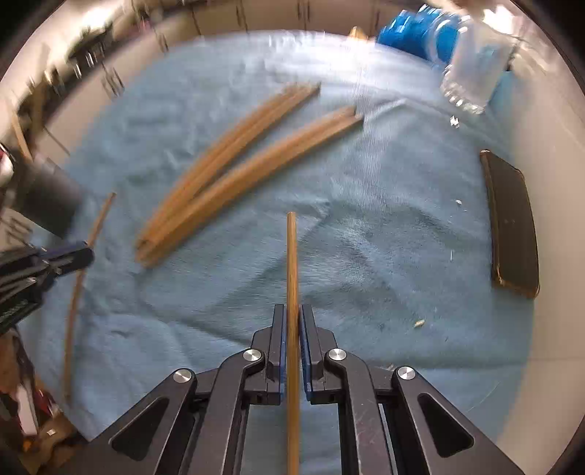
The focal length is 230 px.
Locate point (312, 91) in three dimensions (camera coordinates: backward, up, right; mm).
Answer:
(-206, 182, 28)

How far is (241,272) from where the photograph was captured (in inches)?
6.00

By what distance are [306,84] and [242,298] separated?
24.9 cm

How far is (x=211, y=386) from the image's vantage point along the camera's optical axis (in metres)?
0.065

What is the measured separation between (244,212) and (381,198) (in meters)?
0.108

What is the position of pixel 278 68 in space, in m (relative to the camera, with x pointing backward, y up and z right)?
(-0.235, 0.255, -0.013)

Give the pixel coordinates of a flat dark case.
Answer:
(512,227)

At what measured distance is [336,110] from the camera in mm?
198

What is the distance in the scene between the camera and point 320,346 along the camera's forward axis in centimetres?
8.6

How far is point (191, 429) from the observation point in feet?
0.171

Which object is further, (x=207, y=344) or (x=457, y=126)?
(x=457, y=126)

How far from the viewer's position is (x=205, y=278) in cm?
15.3

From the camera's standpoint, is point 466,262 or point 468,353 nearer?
point 468,353

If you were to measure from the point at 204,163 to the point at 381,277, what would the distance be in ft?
0.569

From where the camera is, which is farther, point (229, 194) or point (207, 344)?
point (229, 194)

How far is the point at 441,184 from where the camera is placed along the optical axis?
0.165 m

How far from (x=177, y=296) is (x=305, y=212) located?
11.4 cm

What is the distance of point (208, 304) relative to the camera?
0.481 feet
